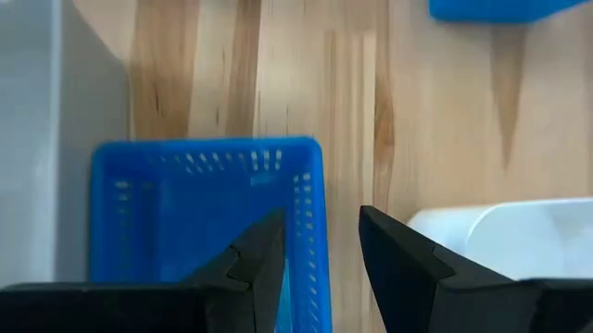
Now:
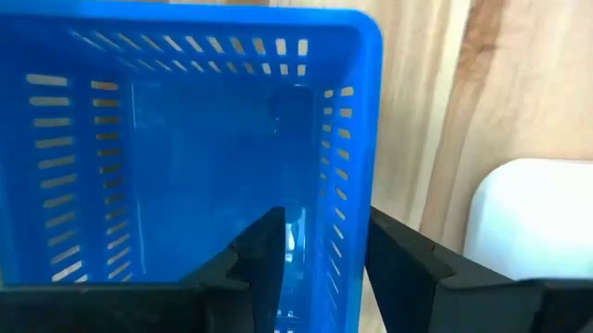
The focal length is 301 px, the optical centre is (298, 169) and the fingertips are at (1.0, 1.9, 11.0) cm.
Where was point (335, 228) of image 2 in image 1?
[311, 261]
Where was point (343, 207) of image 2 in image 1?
[314, 244]
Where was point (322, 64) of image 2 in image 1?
[290, 162]
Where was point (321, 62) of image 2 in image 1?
[289, 161]
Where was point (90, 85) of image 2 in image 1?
[141, 186]
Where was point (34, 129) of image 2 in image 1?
[114, 212]
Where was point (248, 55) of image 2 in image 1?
[246, 160]
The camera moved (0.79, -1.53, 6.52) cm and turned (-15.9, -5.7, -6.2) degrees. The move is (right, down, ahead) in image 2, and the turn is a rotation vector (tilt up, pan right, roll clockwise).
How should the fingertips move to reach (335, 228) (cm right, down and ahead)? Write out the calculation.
In image 1: (311, 261)
Lens distortion: small
Without the rotation = (311, 261) rotated by (15.9, 5.7, 6.2) degrees = (335, 178)
Shift in y = 178 − 228 = -50 px
Pixels from centre = 178 − 169 = 9 px
Depth = (focal length × move down − pixels from centre × move ahead) / shift = (301 × (-1.53) − 9 × 6.52) / (-50) = (-460.53 − 58.68) / (-50) = -519.21 / (-50) = 10.4 cm
Right of the camera = (x − centre x) × depth / focal length = (335 − 298) × 10.4 / 301 = 1.3 cm
Down from the camera = (y − centre y) × depth / focal length = (228 − 169) × 10.4 / 301 = 2.0 cm
From the fingertips = (right, down, depth) − fingertips = (1.3, 2.0, 10.4) − (1.0, 1.9, 11.0) = (0.3, 0.1, -0.6) cm
Would the fingertips close on that exact spot? yes
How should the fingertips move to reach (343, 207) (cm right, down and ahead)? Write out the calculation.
In image 1: (314, 244)
Lens distortion: small
Without the rotation = (314, 244) rotated by (15.9, 5.7, 6.2) degrees = (340, 162)
Shift in y = 162 − 207 = -45 px
Pixels from centre = 162 − 169 = -7 px
Depth = (focal length × move down − pixels from centre × move ahead) / shift = (301 × (-1.53) − (-7) × 6.52) / (-45) = (-460.53 − (-45.64)) / (-45) = -414.89 / (-45) = 9.2 cm
Right of the camera = (x − centre x) × depth / focal length = (343 − 298) × 9.2 / 301 = 1.4 cm
Down from the camera = (y − centre y) × depth / focal length = (207 − 169) × 9.2 / 301 = 1.2 cm
From the fingertips = (right, down, depth) − fingertips = (1.4, 1.2, 9.2) − (1.0, 1.9, 11.0) = (0.4, -0.7, -1.8) cm
Would the fingertips close on that exact spot? maybe
